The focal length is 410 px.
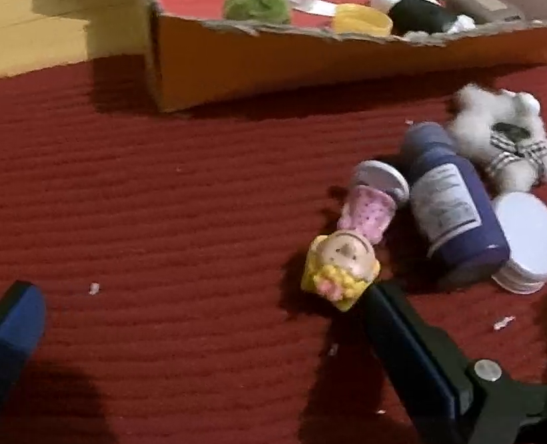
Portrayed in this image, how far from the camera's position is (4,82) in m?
0.155

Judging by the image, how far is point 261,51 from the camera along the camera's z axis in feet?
0.430

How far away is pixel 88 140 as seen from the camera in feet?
0.469

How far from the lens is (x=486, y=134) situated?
0.505 feet

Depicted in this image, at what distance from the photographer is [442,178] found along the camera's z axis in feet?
0.405

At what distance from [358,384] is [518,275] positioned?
0.069 meters

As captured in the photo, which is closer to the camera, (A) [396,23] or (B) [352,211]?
(B) [352,211]

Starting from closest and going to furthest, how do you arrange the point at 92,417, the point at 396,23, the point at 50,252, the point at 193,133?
the point at 92,417 → the point at 50,252 → the point at 193,133 → the point at 396,23

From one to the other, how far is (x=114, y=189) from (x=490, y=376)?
4.94 inches

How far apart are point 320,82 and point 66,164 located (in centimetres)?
10.7

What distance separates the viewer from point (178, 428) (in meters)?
0.098

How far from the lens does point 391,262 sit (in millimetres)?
133

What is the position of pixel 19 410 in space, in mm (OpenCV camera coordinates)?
(-68, 57, 91)

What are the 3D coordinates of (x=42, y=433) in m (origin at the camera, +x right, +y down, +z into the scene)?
(-0.060, 0.061, 0.089)

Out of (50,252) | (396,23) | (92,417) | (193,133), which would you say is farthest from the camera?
(396,23)

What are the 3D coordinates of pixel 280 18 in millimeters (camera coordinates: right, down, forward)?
(5, -85, 159)

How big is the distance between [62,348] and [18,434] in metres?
0.030

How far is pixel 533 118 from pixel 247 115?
136mm

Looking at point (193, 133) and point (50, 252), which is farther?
point (193, 133)

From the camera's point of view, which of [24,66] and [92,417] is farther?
[24,66]

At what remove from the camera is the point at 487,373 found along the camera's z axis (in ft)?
0.245

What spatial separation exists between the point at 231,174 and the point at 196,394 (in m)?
0.076

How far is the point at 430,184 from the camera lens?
4.90 inches
